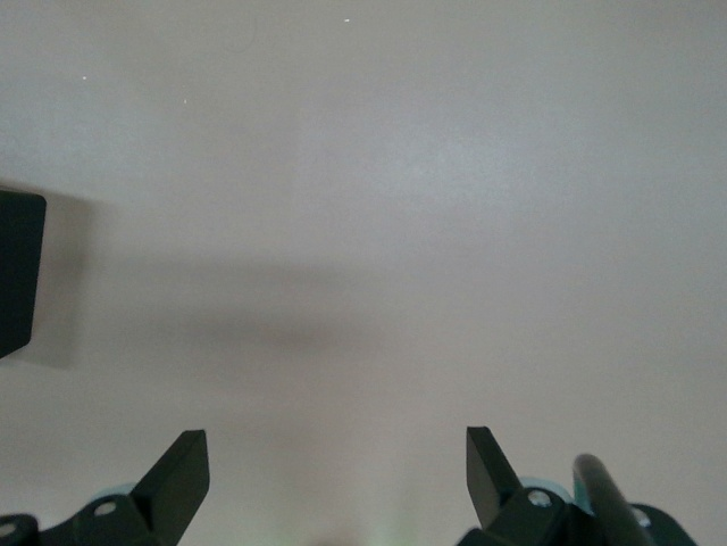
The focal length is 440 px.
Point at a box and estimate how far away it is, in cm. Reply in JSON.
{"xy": [18, 273], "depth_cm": 58.7}
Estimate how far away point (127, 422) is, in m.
0.66
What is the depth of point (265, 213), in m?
0.61
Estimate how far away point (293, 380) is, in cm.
64.3
